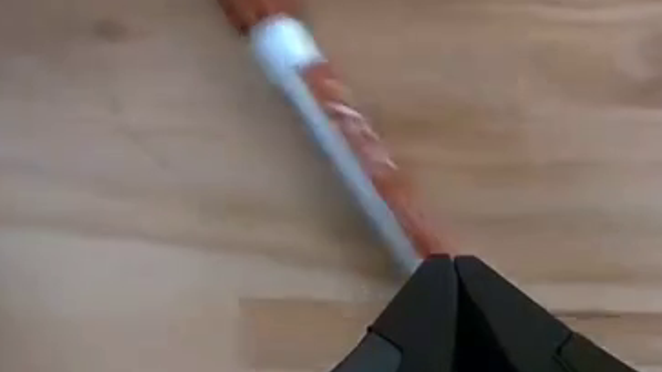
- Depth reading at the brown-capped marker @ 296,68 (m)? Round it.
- Close to 0.13 m.
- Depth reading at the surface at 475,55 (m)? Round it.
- Close to 0.13 m.
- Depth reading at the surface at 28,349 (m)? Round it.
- Close to 0.16 m.
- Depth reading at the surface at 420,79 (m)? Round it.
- Close to 0.13 m.
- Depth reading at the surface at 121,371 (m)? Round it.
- Close to 0.15 m.
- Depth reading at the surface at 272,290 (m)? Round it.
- Close to 0.14 m.
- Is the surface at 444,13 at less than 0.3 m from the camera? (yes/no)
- yes
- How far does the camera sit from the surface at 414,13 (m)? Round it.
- About 0.13 m.
